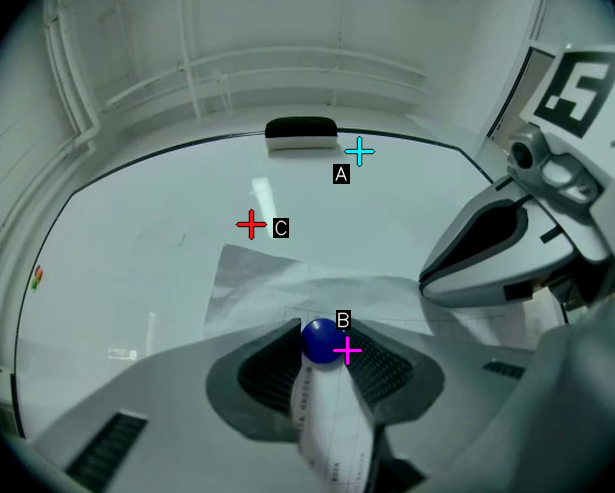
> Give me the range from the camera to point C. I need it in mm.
154
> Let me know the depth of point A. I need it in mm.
228
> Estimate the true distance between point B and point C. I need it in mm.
134
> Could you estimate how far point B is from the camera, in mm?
101
